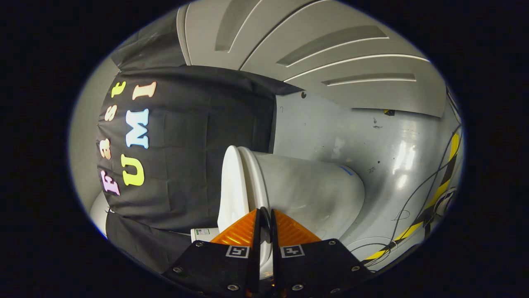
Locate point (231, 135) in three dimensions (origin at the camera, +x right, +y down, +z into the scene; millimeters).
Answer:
(-290, -174, 1024)

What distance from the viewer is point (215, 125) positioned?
96.7cm

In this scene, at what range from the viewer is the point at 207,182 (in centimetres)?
100.9

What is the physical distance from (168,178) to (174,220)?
47.3cm

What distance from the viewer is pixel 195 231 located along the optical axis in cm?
43.0

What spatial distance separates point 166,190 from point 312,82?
1281 mm

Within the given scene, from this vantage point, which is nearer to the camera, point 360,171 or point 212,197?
point 360,171

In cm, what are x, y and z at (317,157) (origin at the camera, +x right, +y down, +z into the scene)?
(25.0, 1.2, 66.2)

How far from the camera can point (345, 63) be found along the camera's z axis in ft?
0.464

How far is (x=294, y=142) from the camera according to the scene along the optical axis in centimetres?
83.0

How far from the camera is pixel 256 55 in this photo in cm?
17.9

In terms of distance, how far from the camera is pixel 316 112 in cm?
63.3

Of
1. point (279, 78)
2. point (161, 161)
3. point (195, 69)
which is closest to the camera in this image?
point (279, 78)

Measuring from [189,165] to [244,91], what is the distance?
31.88 inches

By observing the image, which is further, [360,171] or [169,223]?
[169,223]

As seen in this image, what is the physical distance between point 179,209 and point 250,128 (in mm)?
1045

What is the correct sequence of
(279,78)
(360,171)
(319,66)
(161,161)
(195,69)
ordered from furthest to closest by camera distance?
1. (161,161)
2. (195,69)
3. (360,171)
4. (279,78)
5. (319,66)

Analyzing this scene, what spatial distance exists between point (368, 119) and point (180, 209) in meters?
1.460

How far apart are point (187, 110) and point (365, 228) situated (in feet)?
4.491

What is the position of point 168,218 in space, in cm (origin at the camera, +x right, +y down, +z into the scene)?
(-93.4, 69.2, 86.5)

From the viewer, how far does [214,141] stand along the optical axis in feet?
3.227

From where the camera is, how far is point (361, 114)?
419mm
